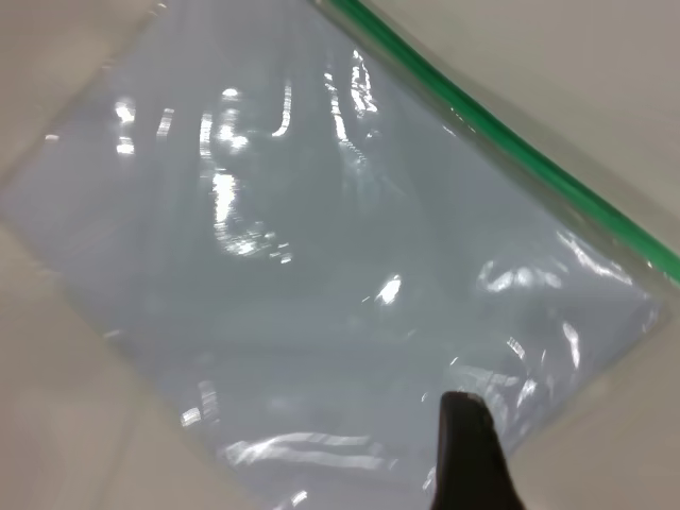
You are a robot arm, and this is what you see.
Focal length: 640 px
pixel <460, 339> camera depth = 32.0 cm.
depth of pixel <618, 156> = 30.7 cm.
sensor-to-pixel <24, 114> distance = 39.8 cm.
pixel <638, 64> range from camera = 30.9 cm.
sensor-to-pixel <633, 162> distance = 30.5 cm.
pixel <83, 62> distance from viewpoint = 39.2 cm.
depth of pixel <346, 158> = 34.3 cm.
